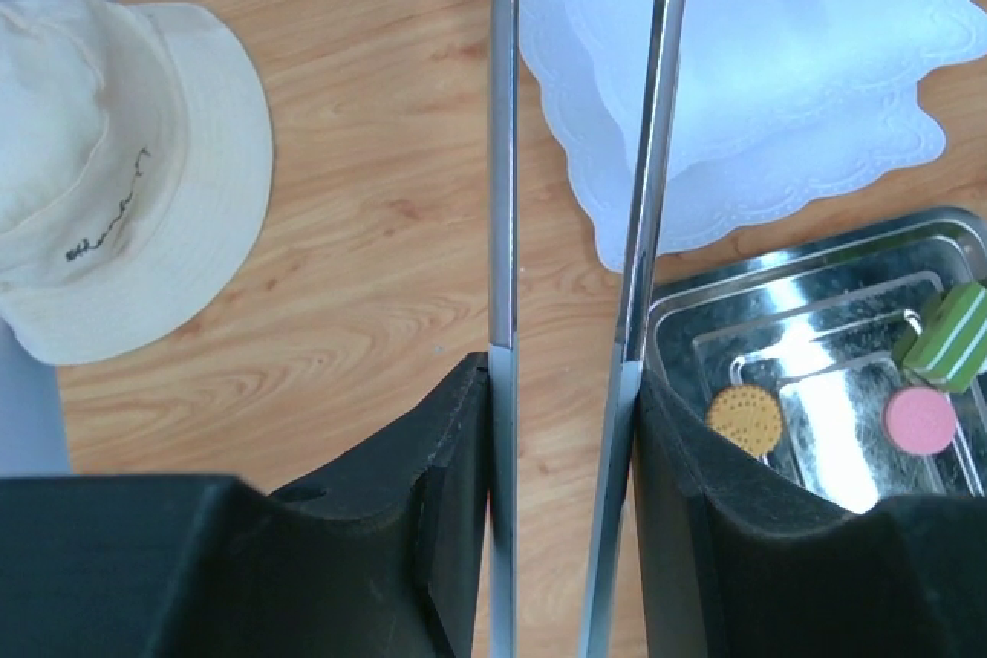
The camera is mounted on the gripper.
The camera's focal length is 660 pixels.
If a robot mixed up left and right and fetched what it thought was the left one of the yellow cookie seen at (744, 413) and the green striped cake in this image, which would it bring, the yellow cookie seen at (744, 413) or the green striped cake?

the green striped cake

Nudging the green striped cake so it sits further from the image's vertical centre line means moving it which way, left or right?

right

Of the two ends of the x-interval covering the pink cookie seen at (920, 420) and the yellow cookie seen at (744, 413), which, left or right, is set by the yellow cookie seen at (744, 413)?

left

